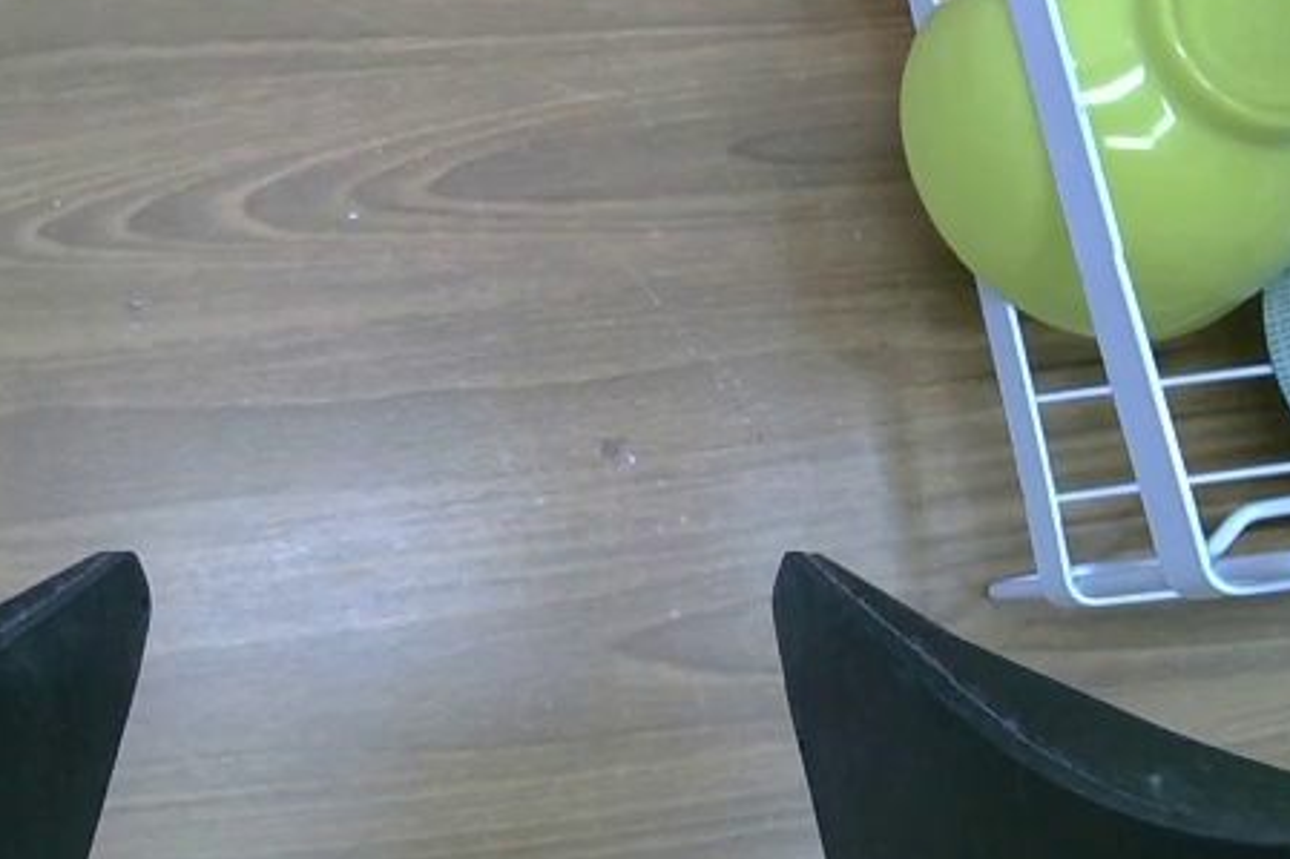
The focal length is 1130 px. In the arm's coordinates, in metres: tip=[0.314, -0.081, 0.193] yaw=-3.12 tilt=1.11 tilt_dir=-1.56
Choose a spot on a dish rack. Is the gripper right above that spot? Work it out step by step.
Dish rack: pixel (1274, 524)
Going straight down, the gripper lands at: (471, 651)
Gap right in the picture: about 0.236 m
Gap up in the picture: about 0.035 m
Picture right, in the arm's axes = (cos(yaw), sin(yaw)) = (cos(-3.12), sin(-3.12)) = (-1.000, -0.022)
Picture up, in the arm's axes = (-sin(yaw), cos(yaw)) = (0.022, -1.000)
Move = gap right * picture right + gap up * picture up = 0.236 * (-1.000, -0.022) + 0.035 * (0.022, -1.000) = (-0.235, -0.040) m
Target = tip + move = (0.314, -0.081) + (-0.235, -0.040) = (0.079, -0.121) m
Length of the move = sqrt((-0.235)^2 + (-0.040)^2) = 0.238 m
Lined up (within 0.02 m)? 0.238 >= 0.02, so no
